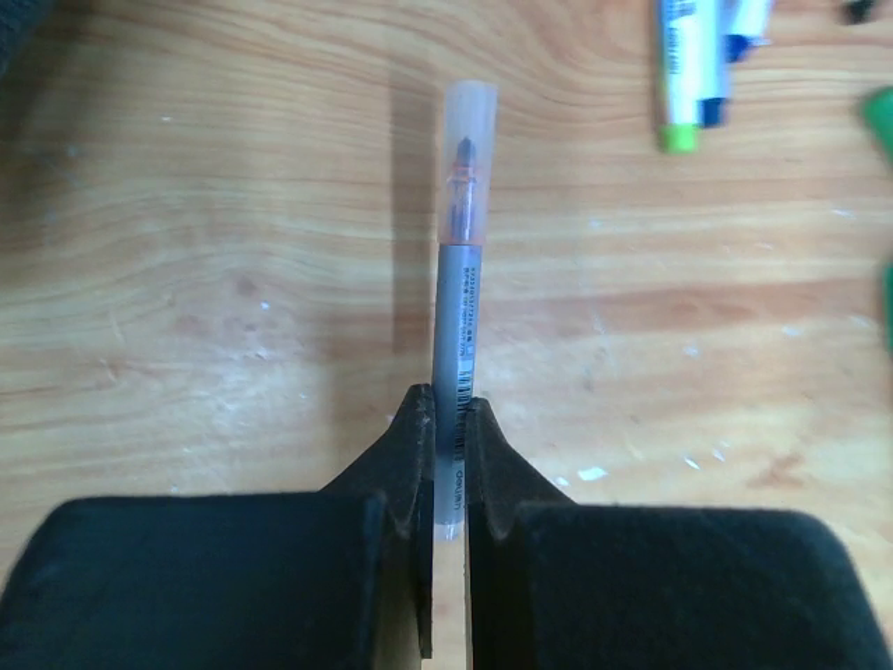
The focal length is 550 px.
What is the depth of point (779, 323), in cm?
19.3
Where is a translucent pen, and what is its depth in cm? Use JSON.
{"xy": [469, 105], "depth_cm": 12.9}
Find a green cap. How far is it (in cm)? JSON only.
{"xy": [680, 136], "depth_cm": 16.9}
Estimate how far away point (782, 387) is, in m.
0.196
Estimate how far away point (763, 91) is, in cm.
18.1
